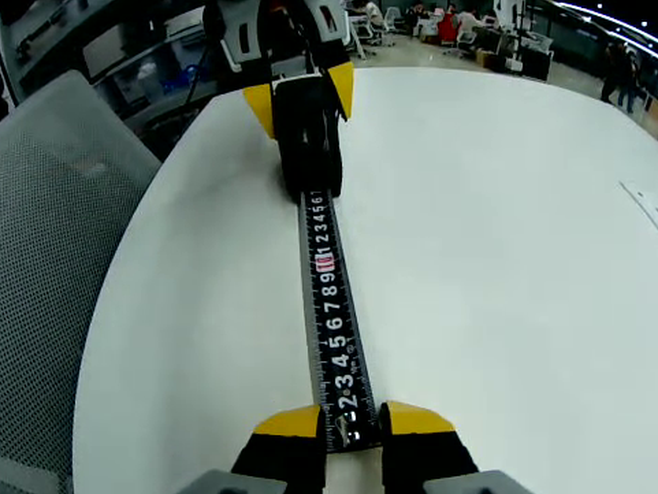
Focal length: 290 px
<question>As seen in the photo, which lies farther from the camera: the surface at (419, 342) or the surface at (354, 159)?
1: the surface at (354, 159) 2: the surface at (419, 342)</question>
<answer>1: the surface at (354, 159)</answer>
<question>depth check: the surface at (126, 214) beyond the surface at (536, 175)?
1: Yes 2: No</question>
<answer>1: Yes</answer>
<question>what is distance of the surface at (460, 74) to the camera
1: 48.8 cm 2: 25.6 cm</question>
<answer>1: 48.8 cm</answer>
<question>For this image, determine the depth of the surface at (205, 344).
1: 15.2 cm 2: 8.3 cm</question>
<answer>1: 15.2 cm</answer>
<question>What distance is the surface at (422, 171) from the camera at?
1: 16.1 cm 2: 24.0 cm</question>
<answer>2: 24.0 cm</answer>
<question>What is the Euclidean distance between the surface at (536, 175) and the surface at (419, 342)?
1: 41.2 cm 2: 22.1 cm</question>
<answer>2: 22.1 cm</answer>
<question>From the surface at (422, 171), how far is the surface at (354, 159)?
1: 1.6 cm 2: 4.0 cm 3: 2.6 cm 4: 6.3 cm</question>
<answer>4: 6.3 cm</answer>
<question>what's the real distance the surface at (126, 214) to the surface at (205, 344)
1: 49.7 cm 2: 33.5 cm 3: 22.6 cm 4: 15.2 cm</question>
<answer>3: 22.6 cm</answer>
